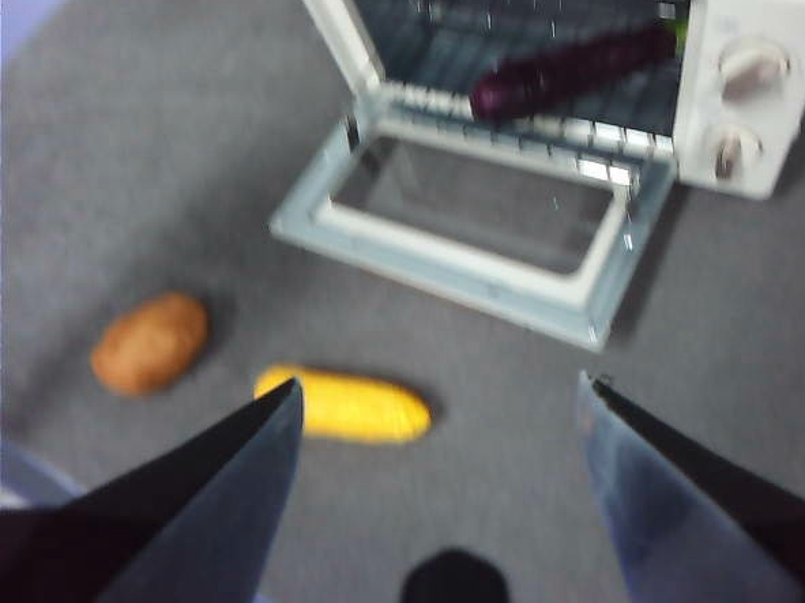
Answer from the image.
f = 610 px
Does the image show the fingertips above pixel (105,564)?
Yes.
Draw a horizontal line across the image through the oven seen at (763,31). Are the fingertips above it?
No.
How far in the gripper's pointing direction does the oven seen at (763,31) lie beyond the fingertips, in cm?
The oven seen at (763,31) is 23.7 cm ahead.
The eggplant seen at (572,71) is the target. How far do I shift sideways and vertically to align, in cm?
8.9 cm to the right and 4.9 cm up.
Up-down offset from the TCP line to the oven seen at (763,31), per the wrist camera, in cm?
Approximately 7.4 cm up.
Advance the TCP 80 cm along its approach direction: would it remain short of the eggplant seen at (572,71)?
no
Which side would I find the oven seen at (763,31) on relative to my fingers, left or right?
From what I can see, right.
